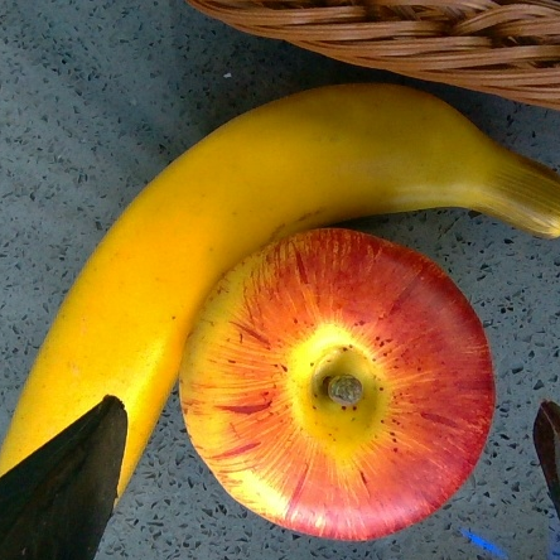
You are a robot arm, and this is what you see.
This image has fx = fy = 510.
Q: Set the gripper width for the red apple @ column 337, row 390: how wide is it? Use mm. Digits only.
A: 63
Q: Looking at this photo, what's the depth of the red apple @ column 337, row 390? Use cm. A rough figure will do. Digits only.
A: 10
